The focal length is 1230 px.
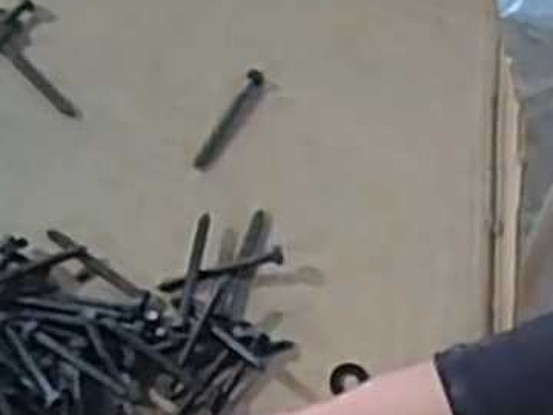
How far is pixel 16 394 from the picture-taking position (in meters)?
0.563

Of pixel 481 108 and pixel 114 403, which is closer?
pixel 114 403

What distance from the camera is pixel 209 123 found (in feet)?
2.113

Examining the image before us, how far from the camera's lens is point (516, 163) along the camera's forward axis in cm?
62.0

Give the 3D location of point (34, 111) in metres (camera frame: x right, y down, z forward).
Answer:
(-0.127, -0.050, 0.647)

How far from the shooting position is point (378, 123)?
0.638 metres

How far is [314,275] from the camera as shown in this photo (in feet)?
1.975

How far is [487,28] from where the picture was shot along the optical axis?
25.91 inches

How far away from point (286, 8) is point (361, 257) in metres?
0.153

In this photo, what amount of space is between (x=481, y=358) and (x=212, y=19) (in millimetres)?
328

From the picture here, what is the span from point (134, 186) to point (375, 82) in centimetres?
13.9

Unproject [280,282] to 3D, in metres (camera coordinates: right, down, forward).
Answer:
(0.002, 0.037, 0.600)

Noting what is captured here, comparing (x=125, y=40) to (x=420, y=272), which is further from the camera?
(x=125, y=40)

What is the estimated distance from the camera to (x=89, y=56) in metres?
0.664

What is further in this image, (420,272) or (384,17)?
(384,17)

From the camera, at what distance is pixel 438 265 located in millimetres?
603

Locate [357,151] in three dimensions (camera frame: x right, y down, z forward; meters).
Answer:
(0.041, -0.029, 0.630)

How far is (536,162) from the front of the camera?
5.123 feet

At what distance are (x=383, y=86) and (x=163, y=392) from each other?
0.662 ft

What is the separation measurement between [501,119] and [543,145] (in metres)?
0.945

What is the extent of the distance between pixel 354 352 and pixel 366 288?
0.112 ft
